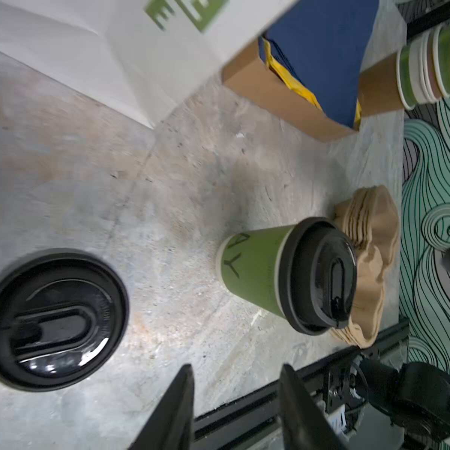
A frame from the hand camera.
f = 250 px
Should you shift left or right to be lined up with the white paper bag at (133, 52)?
left
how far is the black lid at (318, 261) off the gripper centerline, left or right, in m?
0.061 meters to the right
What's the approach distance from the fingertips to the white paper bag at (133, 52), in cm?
12.3 centimeters
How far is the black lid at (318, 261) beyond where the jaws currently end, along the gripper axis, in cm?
9.2 centimeters
